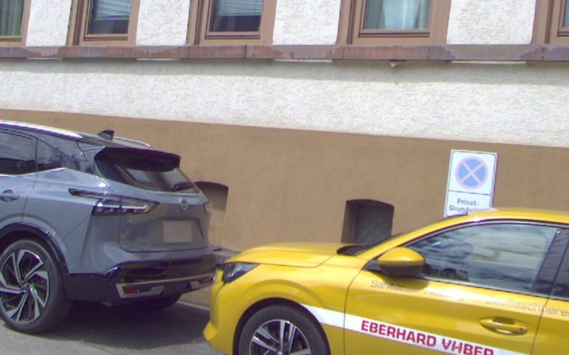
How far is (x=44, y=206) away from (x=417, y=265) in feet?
9.31

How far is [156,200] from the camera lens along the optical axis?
540 cm

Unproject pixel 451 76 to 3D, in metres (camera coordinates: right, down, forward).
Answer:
(1.53, -0.90, 6.63)

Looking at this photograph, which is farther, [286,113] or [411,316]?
[286,113]

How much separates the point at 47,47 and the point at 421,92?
4803mm

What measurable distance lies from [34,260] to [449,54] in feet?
13.3

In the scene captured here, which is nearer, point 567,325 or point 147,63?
point 567,325

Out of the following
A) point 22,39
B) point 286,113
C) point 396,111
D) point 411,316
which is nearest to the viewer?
point 411,316

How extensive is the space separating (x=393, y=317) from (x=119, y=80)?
524cm

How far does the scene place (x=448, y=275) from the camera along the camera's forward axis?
14.3 ft

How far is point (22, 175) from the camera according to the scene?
5518mm

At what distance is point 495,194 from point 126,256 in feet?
10.8

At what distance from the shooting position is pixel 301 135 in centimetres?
717

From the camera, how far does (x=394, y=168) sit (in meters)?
6.75

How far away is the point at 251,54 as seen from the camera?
293 inches

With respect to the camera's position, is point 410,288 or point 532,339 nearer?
point 532,339

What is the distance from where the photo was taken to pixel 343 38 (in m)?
7.13

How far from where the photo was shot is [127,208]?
523 centimetres

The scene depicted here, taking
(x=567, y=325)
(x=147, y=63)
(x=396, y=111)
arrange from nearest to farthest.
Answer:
(x=567, y=325)
(x=396, y=111)
(x=147, y=63)

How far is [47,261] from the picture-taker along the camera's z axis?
5.17 metres

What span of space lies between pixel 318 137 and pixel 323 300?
9.77ft

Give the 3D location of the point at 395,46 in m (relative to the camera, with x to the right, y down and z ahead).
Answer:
(1.04, -1.20, 6.77)

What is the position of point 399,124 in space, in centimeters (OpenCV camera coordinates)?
(109, -48, 682)
